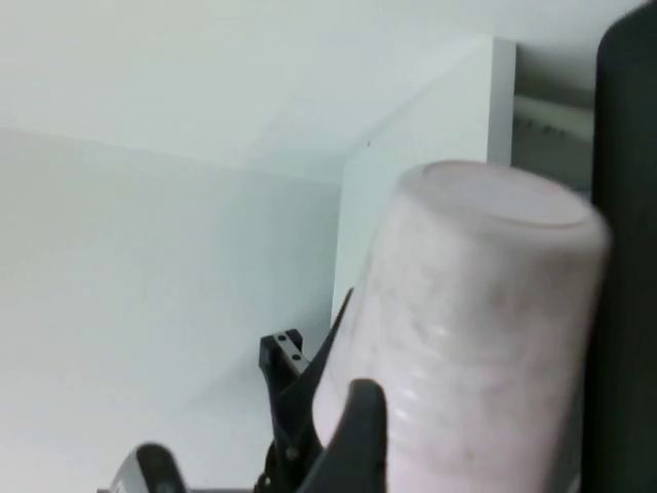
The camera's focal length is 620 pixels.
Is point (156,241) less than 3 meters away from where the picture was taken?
yes
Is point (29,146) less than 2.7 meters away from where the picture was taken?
yes
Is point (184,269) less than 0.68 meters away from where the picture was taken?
no
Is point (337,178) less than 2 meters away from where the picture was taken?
yes
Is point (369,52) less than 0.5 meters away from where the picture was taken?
no
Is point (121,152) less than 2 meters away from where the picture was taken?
yes
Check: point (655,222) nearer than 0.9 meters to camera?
yes
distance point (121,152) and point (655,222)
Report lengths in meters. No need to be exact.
1.1 meters
